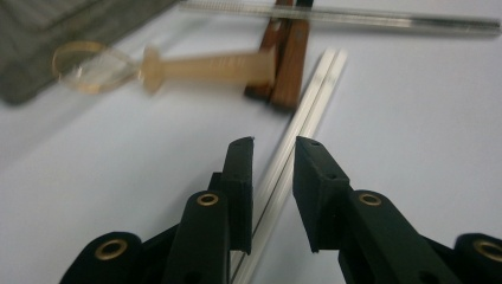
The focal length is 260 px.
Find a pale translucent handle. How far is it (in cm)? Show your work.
Position in the image: (246, 68)
Edge pixels: (141, 70), (274, 70)
Span in pixels = 274 - 141 = 133 px
Actual span ≈ 7.7 cm
Depth = focal length * actual span / span in pixels = 260 * 7.7 / 133 = 15.1 cm
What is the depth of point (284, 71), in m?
0.157
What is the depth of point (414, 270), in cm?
4.7
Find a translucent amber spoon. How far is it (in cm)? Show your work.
Position in the image: (91, 66)
Edge pixels: (52, 67), (274, 67)
Span in pixels = 274 - 52 = 222 px
Actual span ≈ 13.2 cm
Depth = focal length * actual span / span in pixels = 260 * 13.2 / 222 = 15.5 cm
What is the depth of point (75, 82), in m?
0.161
